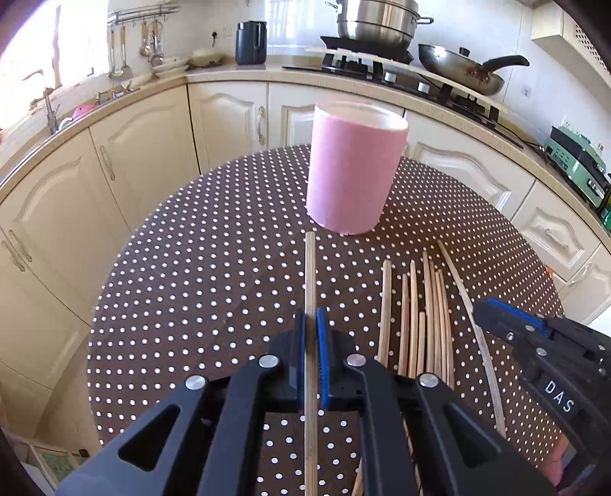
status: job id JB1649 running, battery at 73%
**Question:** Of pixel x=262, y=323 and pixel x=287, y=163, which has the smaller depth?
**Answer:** pixel x=262, y=323

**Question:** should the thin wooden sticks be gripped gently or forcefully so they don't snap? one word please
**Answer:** gently

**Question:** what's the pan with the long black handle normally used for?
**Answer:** it's normally used for cooking or frying food on a stove.

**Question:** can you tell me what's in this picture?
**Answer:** a robot gripper is holding a thin wooden stick over a round table with a brown polka-dot cover, with more sticks and a pink cup on it and a kitchen behind.

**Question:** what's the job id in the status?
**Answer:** the job id is JB1649.

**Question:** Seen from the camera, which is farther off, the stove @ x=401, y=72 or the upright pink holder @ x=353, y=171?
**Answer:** the stove

